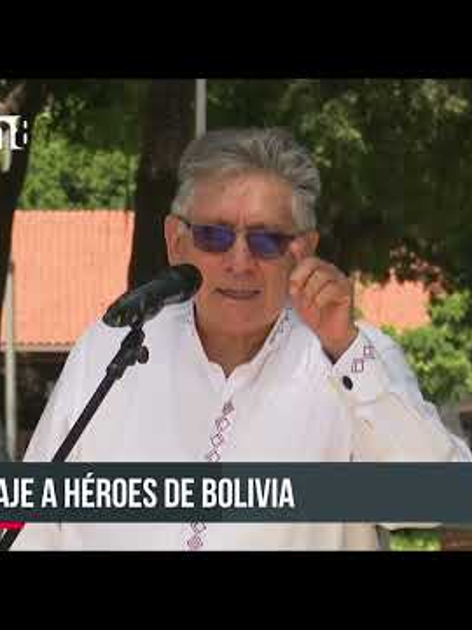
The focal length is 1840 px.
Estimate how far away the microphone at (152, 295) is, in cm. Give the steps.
Edges: (105, 324), (198, 270)
Actual size parallel to the image plane: about 32.1 cm
Size in pixels = sqrt((198 - 105)^2 + (324 - 270)^2) = 108 px
Depth = focal length * actual size / size in pixels = 1840 * 32.1 / 108 = 546.9 cm
